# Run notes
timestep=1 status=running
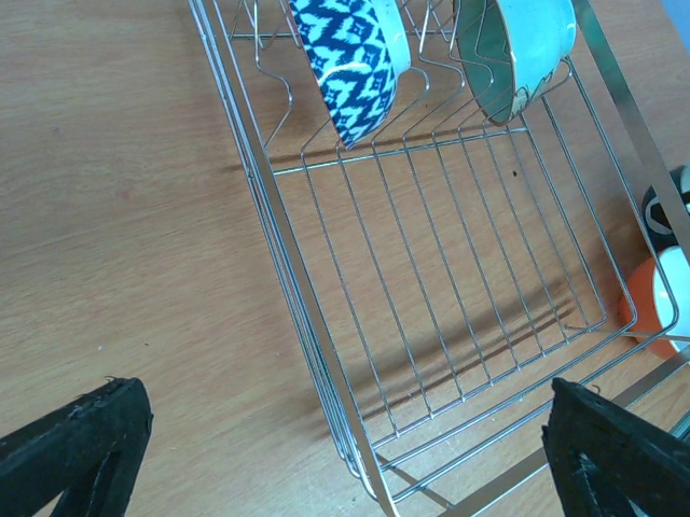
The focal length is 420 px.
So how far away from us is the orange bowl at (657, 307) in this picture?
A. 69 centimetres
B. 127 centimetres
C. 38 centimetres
C
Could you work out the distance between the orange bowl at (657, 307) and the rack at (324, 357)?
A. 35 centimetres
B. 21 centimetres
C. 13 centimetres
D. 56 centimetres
A
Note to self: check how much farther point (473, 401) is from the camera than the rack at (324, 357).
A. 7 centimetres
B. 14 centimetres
B
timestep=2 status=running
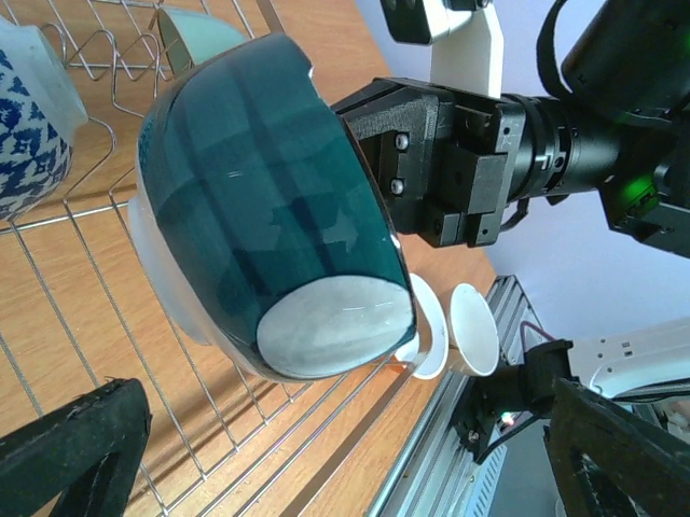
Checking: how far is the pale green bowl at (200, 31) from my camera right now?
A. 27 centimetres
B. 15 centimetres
A
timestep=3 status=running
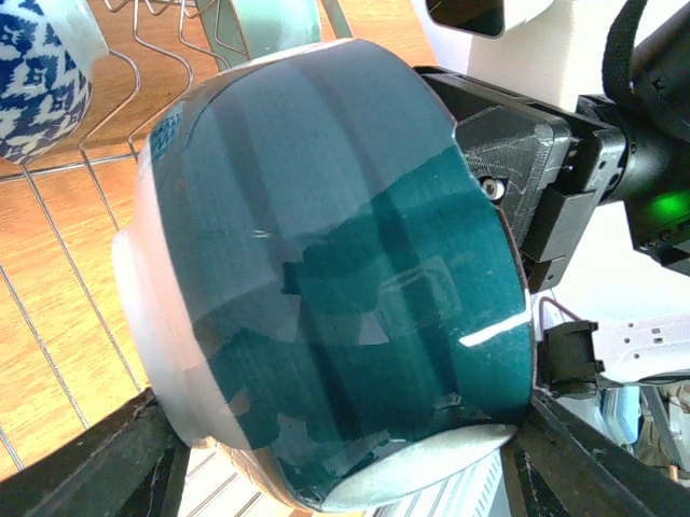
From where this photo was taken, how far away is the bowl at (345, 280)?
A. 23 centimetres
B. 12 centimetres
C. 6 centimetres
C
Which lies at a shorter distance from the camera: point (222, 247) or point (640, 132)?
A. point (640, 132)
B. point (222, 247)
B
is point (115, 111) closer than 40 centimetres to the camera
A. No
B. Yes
B
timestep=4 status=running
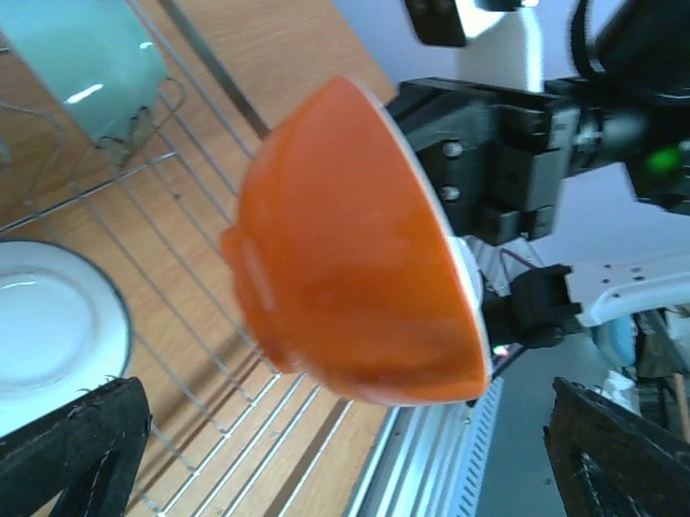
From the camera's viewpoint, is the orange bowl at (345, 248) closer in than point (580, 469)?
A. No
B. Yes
A
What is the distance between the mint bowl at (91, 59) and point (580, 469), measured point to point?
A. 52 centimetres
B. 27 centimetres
B
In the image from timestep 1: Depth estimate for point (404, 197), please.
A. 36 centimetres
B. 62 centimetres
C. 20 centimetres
A
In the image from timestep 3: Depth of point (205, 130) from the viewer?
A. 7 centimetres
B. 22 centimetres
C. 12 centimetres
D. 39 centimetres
A
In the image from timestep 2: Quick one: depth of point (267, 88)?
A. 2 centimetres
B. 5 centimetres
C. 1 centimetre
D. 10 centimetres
D
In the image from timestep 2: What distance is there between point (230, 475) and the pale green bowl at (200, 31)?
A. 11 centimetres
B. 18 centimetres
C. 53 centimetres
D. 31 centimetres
D
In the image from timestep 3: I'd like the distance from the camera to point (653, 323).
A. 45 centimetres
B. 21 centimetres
A
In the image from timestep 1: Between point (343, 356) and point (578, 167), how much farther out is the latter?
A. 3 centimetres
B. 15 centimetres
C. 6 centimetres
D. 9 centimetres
B
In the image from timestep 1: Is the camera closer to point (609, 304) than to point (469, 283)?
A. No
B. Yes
A
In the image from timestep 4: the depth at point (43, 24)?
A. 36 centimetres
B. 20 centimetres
B
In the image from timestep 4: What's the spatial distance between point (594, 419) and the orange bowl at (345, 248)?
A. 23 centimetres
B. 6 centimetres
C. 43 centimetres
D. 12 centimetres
B
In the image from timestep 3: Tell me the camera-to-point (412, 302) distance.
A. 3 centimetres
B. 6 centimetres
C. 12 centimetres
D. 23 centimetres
B
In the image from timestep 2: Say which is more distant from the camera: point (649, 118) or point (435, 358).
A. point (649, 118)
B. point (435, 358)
B
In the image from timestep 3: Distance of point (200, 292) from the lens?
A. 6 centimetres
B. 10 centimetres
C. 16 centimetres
A
